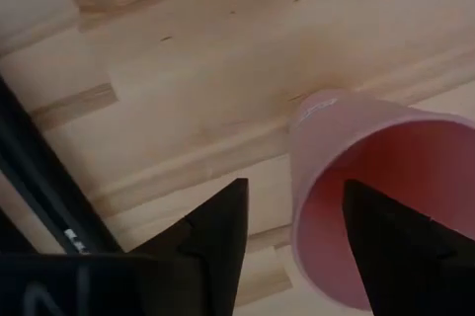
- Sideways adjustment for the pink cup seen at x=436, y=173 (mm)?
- Right by 65 millimeters
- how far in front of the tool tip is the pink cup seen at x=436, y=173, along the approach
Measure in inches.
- ~1.4 inches
